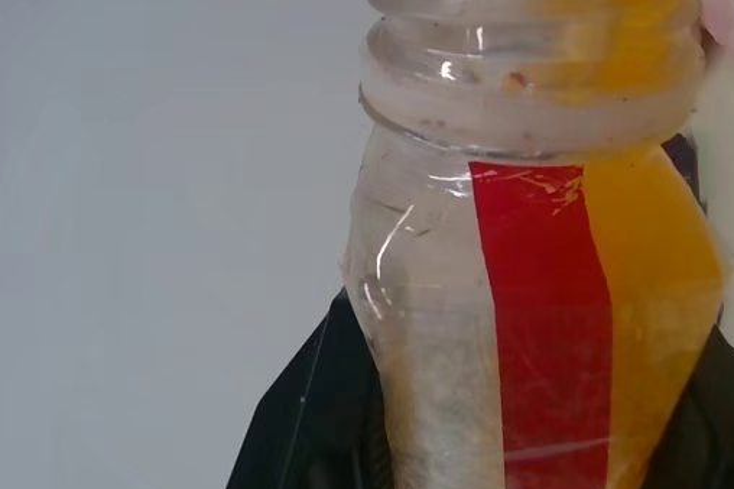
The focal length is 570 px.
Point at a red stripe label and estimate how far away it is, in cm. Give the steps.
Position in the image: (548, 287)
Opposite edges: (500, 372), (609, 362)
Apparent span = √((609 - 500)² + (372 - 362)²) = 109 px
Real span ≈ 1.2 cm
Distance = focal length · real span / apparent span = 570 · 1.2 / 109 = 6.3 cm
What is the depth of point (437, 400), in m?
0.07
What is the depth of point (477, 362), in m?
0.06
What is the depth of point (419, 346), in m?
0.06
